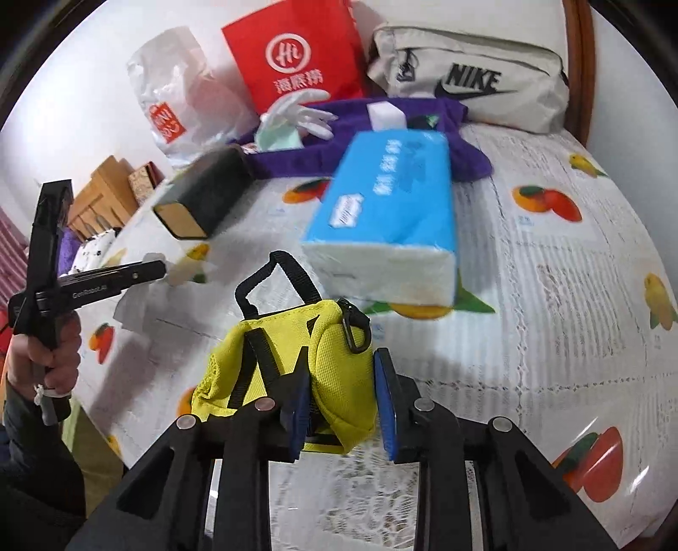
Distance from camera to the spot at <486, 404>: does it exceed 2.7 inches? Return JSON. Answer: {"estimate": true}
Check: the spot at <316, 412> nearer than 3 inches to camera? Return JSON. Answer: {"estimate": false}
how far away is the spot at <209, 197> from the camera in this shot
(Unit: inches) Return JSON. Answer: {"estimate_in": 10.3}
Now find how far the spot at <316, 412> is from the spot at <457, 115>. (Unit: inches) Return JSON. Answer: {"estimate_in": 16.0}
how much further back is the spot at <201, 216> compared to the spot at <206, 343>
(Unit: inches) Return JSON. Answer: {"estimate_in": 2.7}
